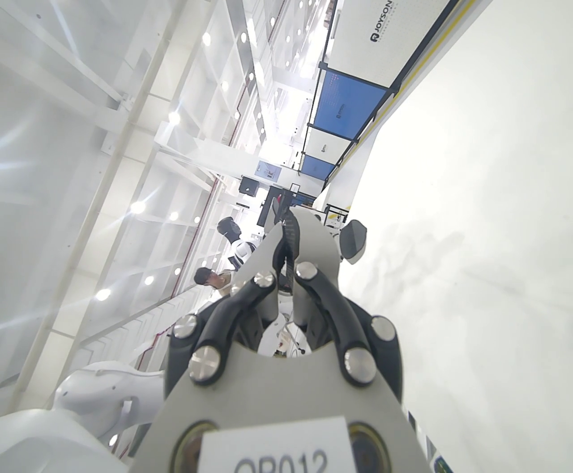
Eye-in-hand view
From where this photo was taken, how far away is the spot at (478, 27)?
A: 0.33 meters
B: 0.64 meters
A
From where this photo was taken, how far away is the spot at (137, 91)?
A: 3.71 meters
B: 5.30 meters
B
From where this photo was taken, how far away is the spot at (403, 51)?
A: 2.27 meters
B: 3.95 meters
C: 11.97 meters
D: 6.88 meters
A
